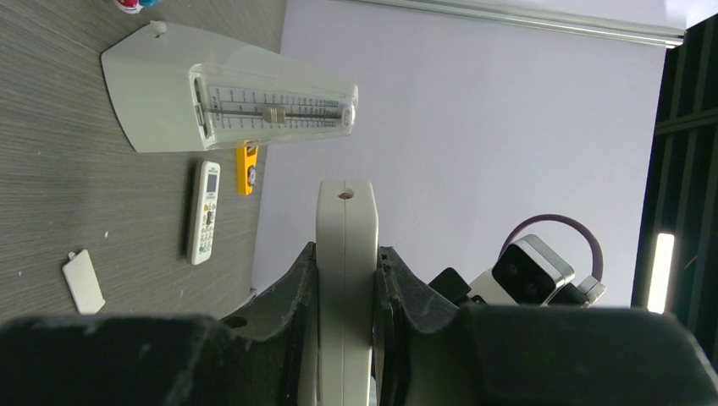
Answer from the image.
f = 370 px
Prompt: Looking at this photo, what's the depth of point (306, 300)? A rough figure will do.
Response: 9 centimetres.

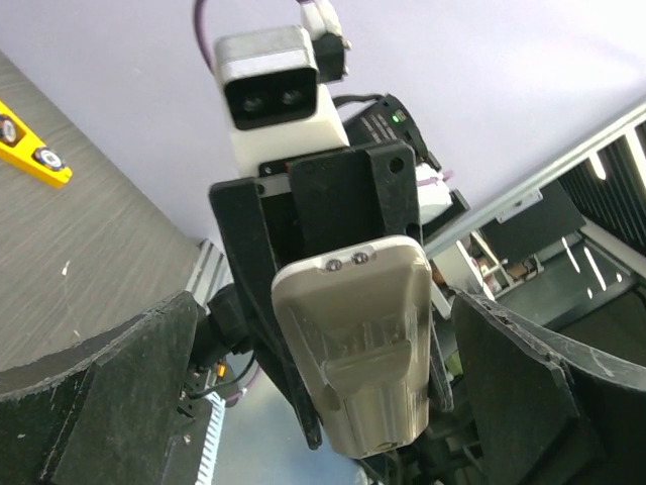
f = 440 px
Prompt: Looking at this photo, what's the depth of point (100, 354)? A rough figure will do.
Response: 9 centimetres.

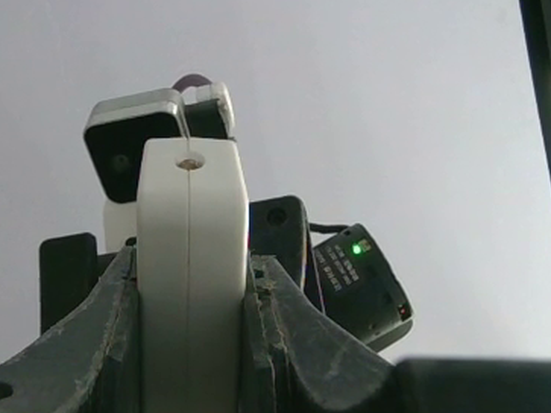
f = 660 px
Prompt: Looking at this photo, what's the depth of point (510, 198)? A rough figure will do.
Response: 97 centimetres.

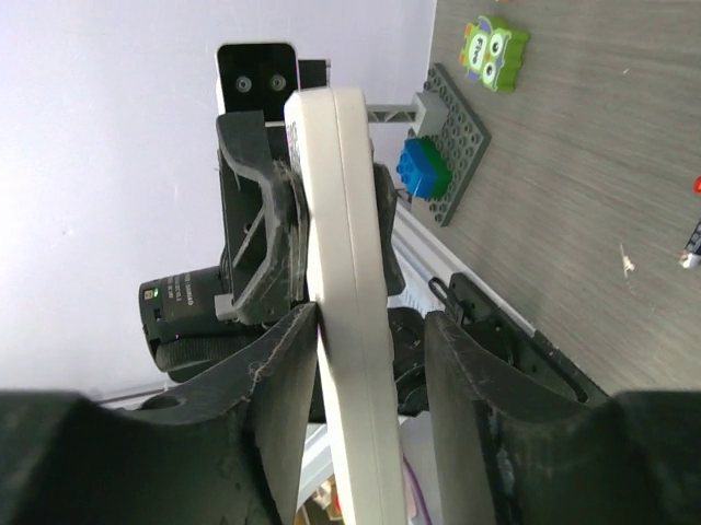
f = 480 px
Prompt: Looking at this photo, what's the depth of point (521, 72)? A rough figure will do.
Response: 39 centimetres.

